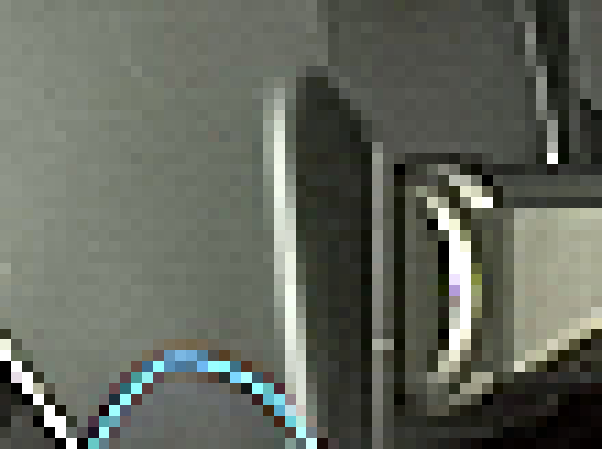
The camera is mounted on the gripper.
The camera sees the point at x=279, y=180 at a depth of 0.526 m.
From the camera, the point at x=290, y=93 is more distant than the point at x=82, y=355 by 0.072 m.
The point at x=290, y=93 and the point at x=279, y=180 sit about 0.050 m from each other.
